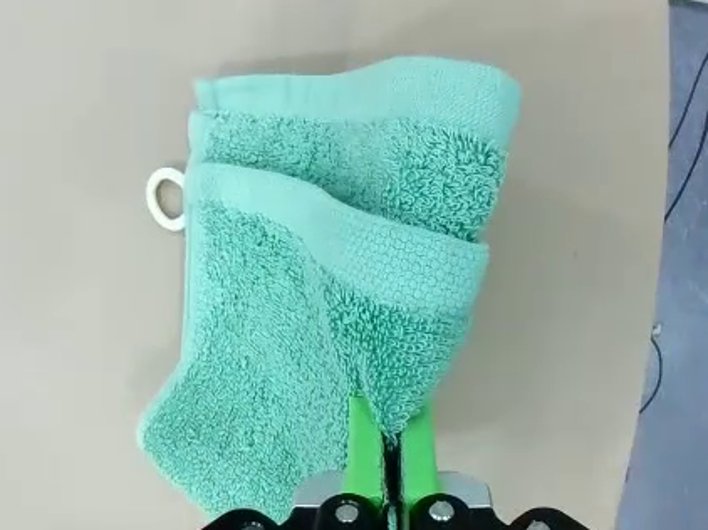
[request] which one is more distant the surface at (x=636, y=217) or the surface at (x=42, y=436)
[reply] The surface at (x=42, y=436)
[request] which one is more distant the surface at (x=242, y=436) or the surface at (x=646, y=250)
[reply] The surface at (x=646, y=250)
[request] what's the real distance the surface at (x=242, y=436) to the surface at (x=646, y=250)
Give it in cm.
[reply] 19.1cm
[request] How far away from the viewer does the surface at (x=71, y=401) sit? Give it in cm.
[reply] 30.2cm
